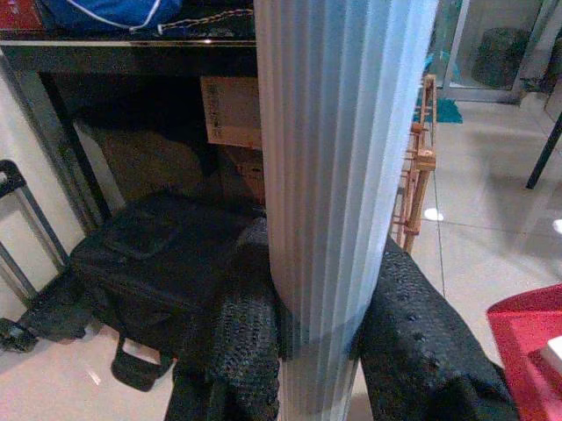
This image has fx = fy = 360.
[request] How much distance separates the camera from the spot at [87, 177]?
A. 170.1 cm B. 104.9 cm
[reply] B
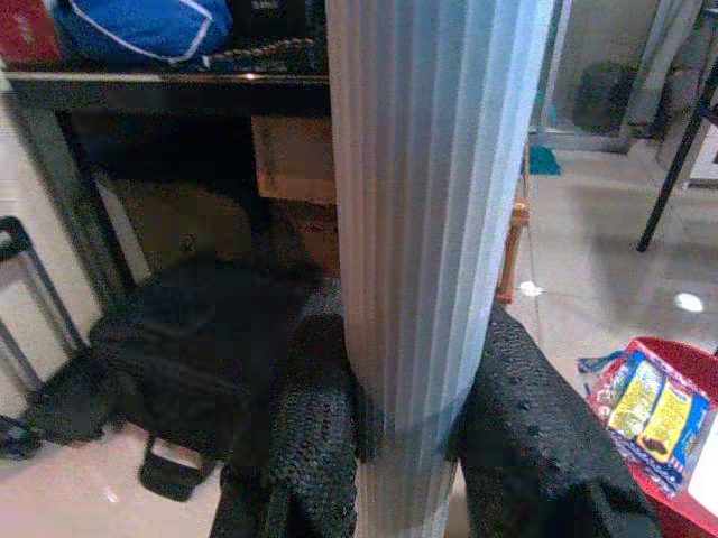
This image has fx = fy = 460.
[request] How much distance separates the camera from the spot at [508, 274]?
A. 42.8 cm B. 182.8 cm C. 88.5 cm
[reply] C
